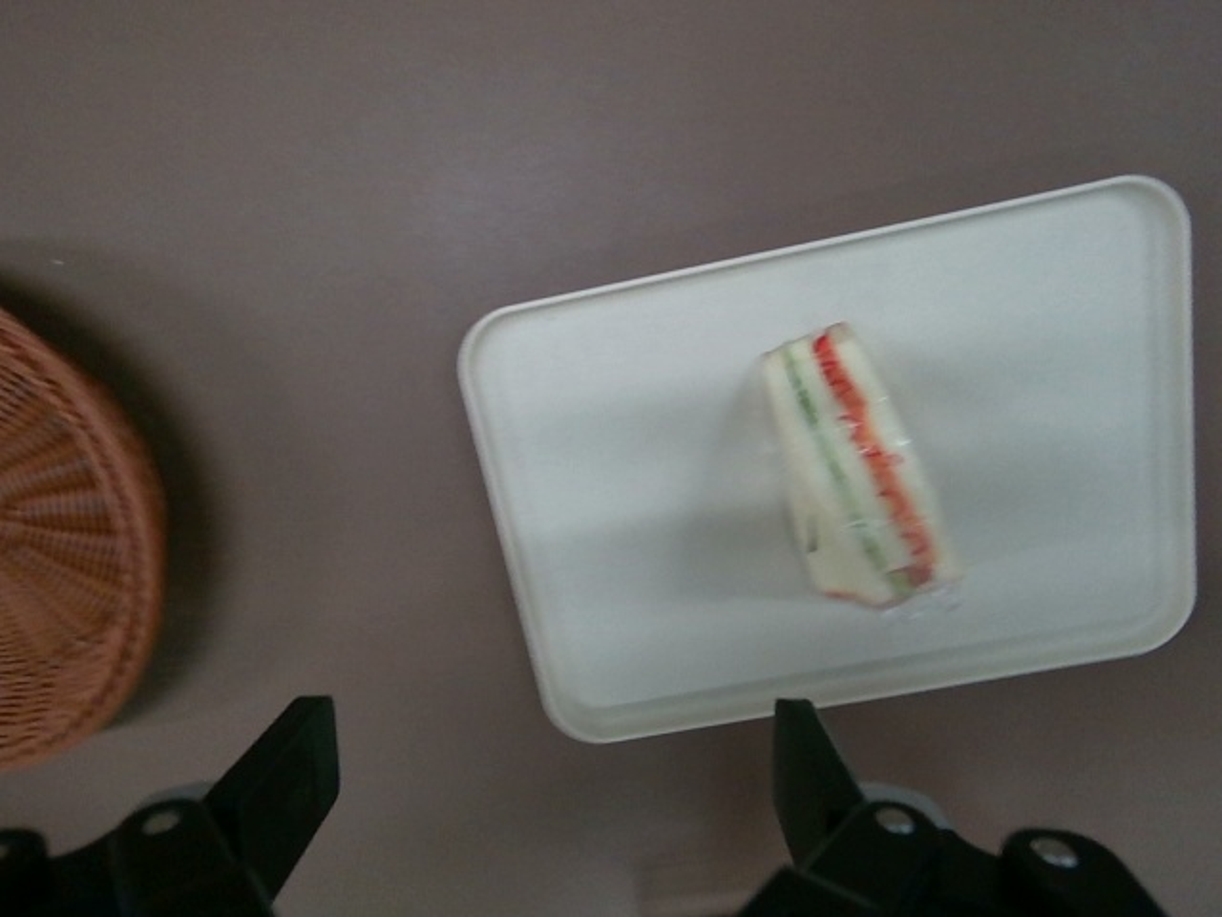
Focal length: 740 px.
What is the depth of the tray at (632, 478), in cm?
43.2
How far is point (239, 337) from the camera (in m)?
0.407
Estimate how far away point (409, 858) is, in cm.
49.3
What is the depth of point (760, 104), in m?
0.368
